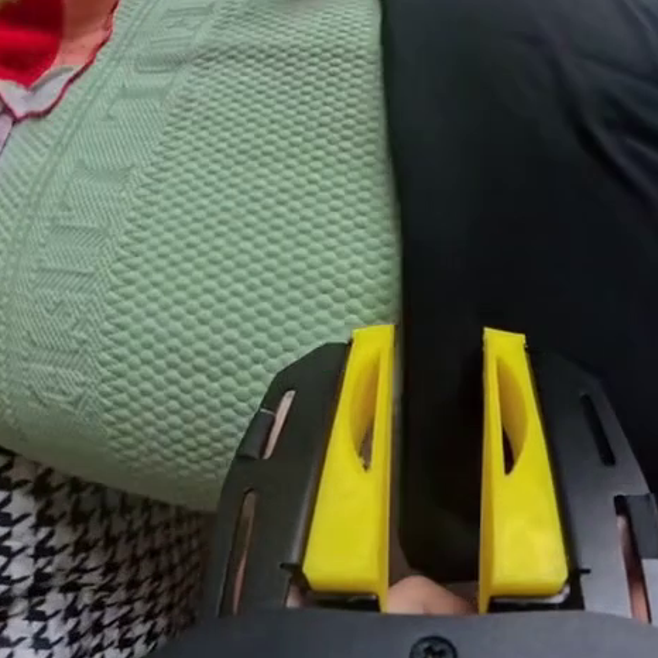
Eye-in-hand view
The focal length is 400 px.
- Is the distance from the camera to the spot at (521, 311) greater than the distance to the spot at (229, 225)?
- no
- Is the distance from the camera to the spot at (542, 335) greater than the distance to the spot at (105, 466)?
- no
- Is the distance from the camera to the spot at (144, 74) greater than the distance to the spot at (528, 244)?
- yes
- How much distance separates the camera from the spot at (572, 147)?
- 19.4 centimetres
